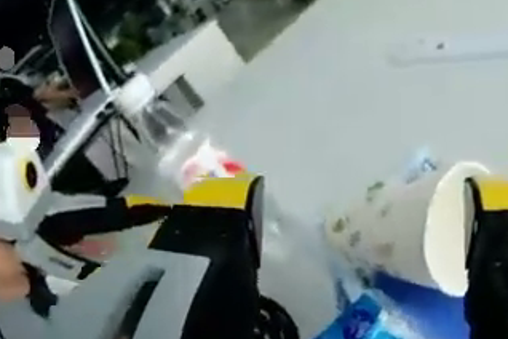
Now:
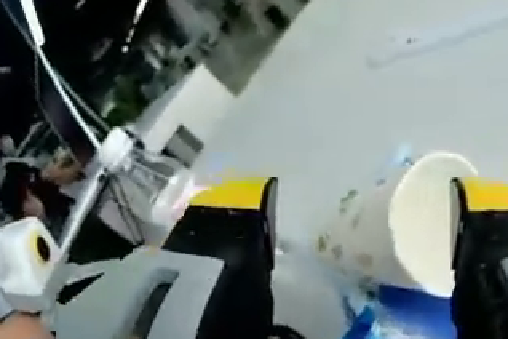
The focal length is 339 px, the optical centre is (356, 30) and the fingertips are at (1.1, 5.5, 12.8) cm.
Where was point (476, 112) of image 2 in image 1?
[497, 130]
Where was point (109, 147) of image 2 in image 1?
[130, 92]
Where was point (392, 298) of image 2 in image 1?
[397, 290]
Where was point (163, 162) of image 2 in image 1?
[167, 110]
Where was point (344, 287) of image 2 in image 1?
[340, 271]
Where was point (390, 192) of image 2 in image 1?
[429, 191]
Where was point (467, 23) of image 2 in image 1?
[496, 42]
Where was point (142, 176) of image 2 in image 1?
[141, 120]
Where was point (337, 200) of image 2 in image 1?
[364, 188]
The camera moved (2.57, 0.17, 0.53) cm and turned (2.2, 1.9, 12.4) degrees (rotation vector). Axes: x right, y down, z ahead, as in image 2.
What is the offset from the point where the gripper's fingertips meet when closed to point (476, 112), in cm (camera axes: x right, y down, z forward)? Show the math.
Same point in image 1: (497, 130)
Lens distortion: too large to triangulate
Depth ~ 24.0 cm
Right of the camera ~ 9.1 cm
Down from the camera ~ 6.2 cm
Offset = (right, down, depth) - fingertips = (9.1, 6.2, 24.0) - (1.1, 5.5, 12.8) = (8.0, 0.7, 11.2) cm
Between the fingers? no
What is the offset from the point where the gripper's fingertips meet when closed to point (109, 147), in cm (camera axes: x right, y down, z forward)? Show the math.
Same point in image 1: (130, 92)
Lens distortion: too large to triangulate
Depth ~ 18.5 cm
Right of the camera ~ -17.9 cm
Down from the camera ~ 8.5 cm
Offset = (right, down, depth) - fingertips = (-17.9, 8.5, 18.5) - (1.1, 5.5, 12.8) = (-19.0, 3.0, 5.7) cm
Between the fingers? no
